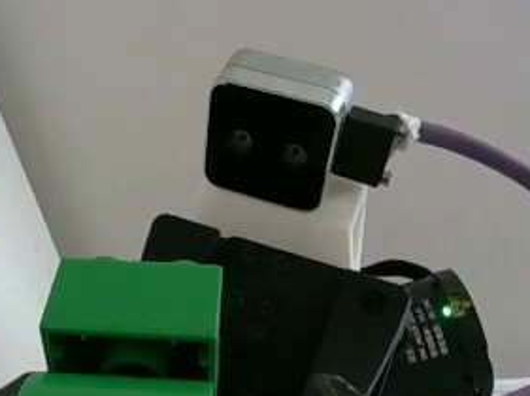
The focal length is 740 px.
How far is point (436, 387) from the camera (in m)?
0.290
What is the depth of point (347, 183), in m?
0.245
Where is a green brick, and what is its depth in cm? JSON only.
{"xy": [123, 317], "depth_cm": 12.3}
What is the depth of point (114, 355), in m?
0.126
